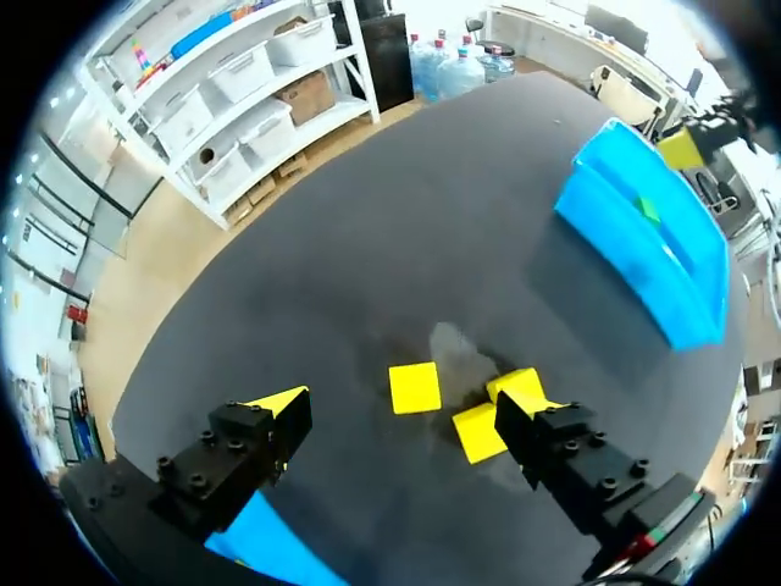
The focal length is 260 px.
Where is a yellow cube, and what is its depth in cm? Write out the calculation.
Location: (413, 381)
Edges: (390, 391), (438, 385)
Span in the image = √((438 − 390)² + (391 − 385)²) = 48 px
Actual span ≈ 3.1 cm
Depth = focal length × actual span ÷ span in the image = 260 × 3.1 ÷ 48 = 16.8 cm
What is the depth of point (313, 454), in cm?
17.2
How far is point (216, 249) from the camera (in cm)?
113.4
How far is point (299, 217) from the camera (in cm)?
24.2
